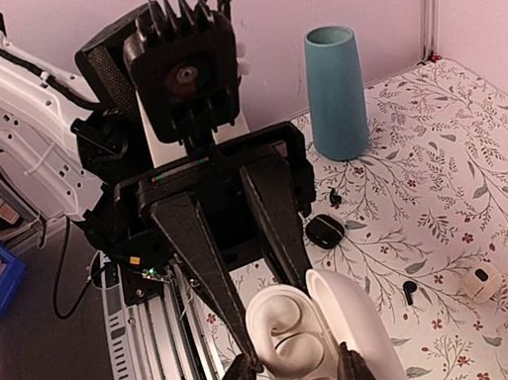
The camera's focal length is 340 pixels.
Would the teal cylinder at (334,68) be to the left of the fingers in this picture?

no

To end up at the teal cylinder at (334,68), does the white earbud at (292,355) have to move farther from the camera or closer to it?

farther

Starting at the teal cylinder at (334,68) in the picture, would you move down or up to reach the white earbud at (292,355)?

down

